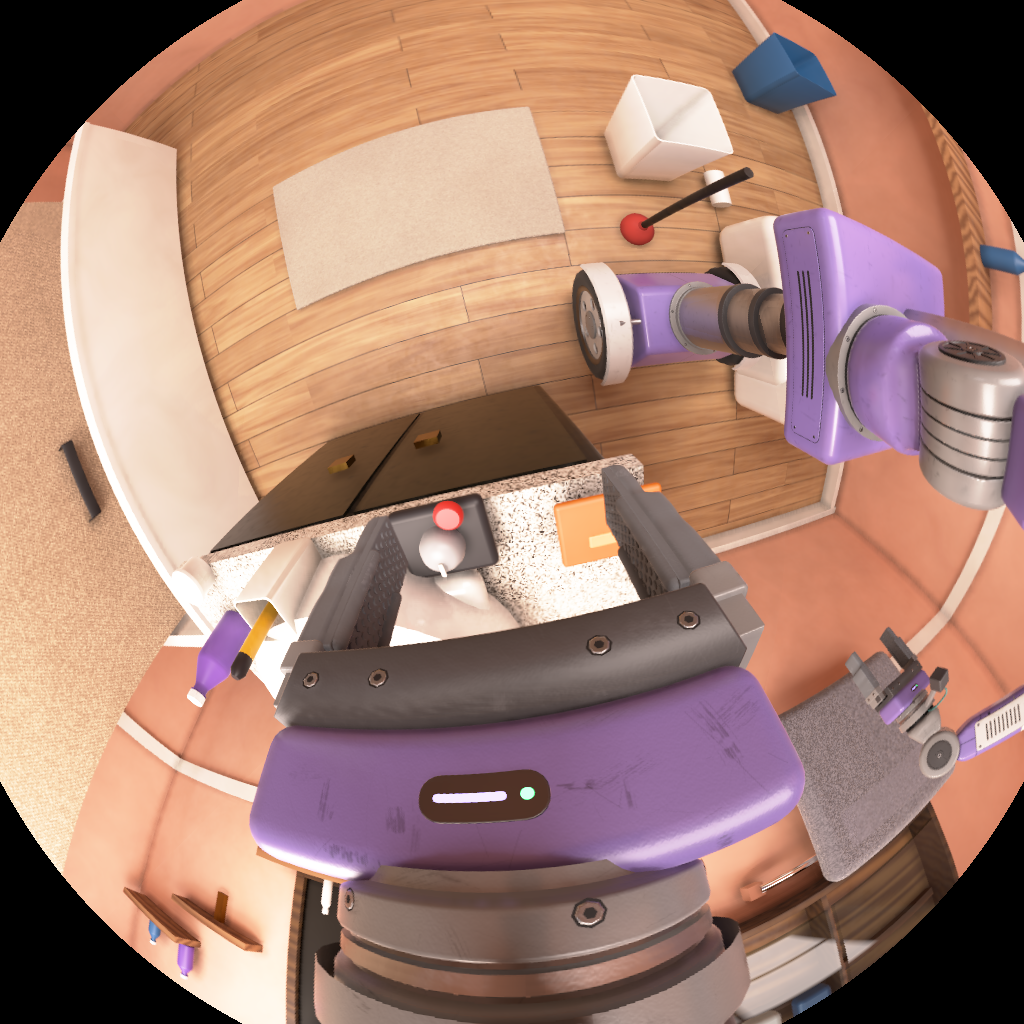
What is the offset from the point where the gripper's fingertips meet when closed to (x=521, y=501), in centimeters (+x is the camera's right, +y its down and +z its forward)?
(1.8, -1.6, 27.3)

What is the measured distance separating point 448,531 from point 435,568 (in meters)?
0.04

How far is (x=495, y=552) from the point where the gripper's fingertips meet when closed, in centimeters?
27.4

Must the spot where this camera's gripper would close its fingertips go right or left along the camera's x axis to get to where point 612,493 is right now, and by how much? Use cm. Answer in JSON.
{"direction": "right", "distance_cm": 4.6}

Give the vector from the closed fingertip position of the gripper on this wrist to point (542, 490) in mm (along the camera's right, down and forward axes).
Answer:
(43, -29, 268)

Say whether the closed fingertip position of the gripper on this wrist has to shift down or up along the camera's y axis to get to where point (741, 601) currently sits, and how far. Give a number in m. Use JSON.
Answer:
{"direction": "down", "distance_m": 0.018}

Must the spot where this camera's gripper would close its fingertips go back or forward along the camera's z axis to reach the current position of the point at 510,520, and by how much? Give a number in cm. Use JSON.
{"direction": "forward", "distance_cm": 28.6}

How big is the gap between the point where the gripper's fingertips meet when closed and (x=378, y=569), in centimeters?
5.6

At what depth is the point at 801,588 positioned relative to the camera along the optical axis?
110.6cm

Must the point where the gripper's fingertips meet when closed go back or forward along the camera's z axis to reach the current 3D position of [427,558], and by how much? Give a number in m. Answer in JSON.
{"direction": "forward", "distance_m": 0.226}

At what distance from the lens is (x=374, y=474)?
0.66m

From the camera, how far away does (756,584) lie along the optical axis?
1217 millimetres

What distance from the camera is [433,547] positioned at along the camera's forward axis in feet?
1.23

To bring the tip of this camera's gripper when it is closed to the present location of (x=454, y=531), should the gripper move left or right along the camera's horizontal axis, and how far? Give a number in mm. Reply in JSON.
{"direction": "left", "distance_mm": 59}

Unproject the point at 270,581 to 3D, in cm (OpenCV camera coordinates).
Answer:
(-29.0, 8.3, 34.3)

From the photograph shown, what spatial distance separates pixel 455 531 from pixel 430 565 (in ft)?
0.16

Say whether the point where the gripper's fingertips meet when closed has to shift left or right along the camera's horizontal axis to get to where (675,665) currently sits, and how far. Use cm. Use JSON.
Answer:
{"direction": "right", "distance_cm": 3.3}

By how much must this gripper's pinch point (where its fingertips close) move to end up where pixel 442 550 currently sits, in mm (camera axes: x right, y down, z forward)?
(-70, 39, 222)

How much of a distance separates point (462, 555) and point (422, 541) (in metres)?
0.05

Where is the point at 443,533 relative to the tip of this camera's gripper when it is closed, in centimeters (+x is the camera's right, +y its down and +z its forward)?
(-7.0, 2.1, 23.0)
